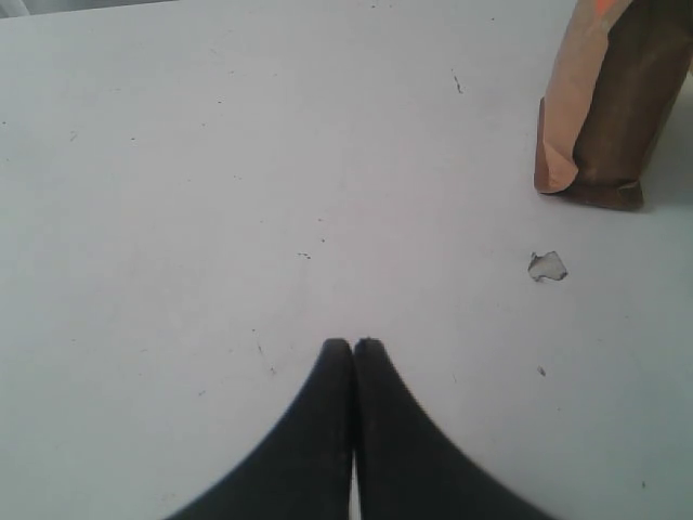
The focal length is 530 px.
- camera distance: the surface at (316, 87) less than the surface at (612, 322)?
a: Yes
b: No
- b
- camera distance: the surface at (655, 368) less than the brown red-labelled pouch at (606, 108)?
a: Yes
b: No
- a
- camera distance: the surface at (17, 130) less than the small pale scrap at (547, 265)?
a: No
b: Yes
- a
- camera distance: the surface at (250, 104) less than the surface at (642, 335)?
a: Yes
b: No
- b
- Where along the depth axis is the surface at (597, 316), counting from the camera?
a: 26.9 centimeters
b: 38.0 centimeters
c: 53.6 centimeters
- a
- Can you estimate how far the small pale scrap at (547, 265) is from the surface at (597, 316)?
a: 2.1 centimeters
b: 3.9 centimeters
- b
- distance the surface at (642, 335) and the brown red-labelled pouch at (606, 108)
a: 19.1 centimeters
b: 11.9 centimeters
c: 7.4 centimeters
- b
